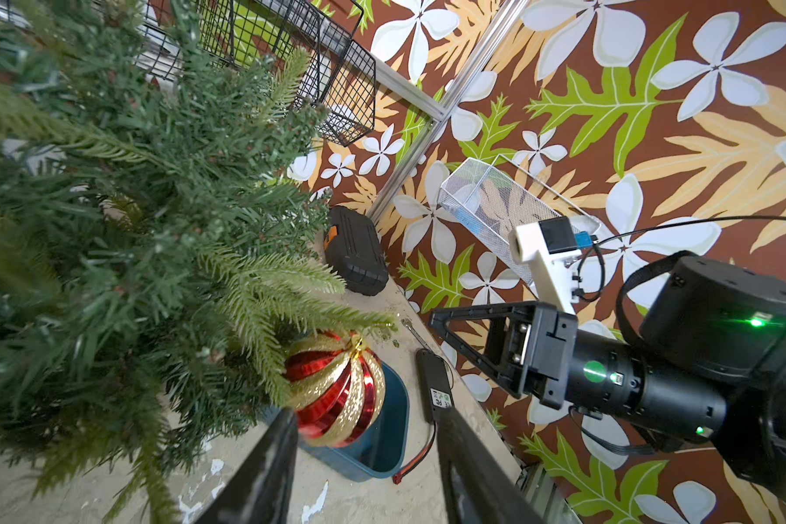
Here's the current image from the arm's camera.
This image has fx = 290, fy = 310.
Prompt: Give me the in-plane correction for aiming the gripper at the tree at 136,277. Measure in centimetres.
Response: 9.2 centimetres left and 3.0 centimetres up, then it's aligned.

Prompt: how far the red-and-gold striped ornament at 334,370 from gripper fingers
Measure in centimetres.
Response: 9.2 centimetres from the fingertips.

Prompt: How far is the tree at 136,277 in front of your fingers, counting only the direction they point? Measure in centimetres.
Response: Approx. 3.8 centimetres.

